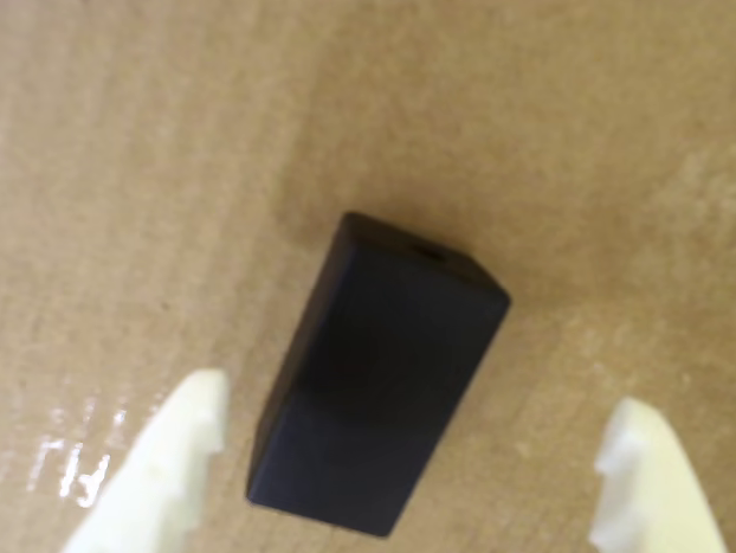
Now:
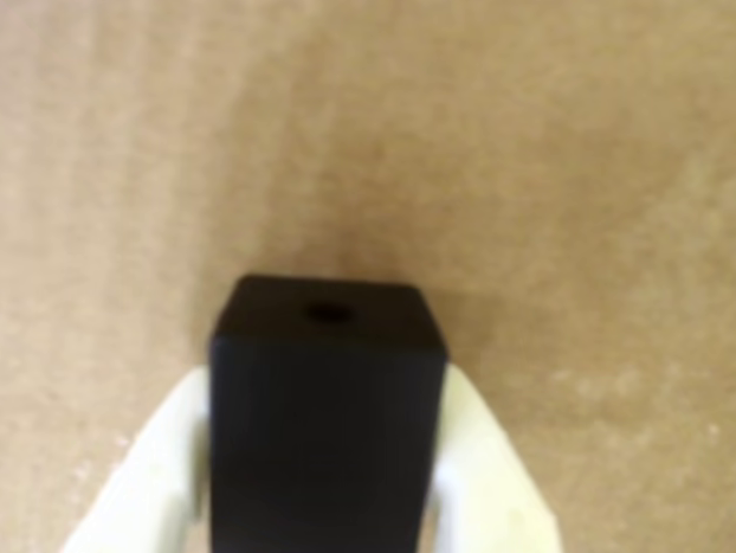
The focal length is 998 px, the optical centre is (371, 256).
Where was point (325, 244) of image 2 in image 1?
[406, 198]
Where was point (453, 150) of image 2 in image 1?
[515, 132]
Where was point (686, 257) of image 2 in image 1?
[679, 234]
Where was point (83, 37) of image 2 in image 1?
[244, 12]
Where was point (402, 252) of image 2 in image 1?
[465, 210]
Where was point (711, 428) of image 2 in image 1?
[682, 378]
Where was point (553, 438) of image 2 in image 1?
[560, 377]
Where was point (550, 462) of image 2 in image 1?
[555, 397]
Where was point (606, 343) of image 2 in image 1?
[611, 300]
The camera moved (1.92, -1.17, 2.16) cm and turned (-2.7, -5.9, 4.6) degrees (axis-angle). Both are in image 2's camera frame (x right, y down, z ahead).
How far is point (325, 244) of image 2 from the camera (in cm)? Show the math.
Match in image 1: (406, 198)
Lens distortion: small
Corrected for the turn = (406, 198) rotated by (2.7, 5.9, -4.6) degrees = (503, 143)
Shift in x = 503 − 325 = 178 px
Pixels from centre = 503 − 371 = 132 px
Depth = (focal length × move right − pixels from centre × move ahead) / shift = (998 × 1.92 − 132 × 2.16) / 178 = (1916.16 − 285.12) / 178 = 1631.04 / 178 = 9.2 cm
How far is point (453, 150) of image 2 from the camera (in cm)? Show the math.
Match in image 1: (515, 132)
Lens distortion: small
Corrected for the turn = (515, 132) rotated by (2.7, 5.9, -4.6) degrees = (611, 65)
Shift in x = 611 − 453 = 158 px
Pixels from centre = 611 − 371 = 240 px
Depth = (focal length × move right − pixels from centre × move ahead) / shift = (998 × 1.92 − 240 × 2.16) / 158 = (1916.16 − 518.4) / 158 = 1397.76 / 158 = 8.8 cm
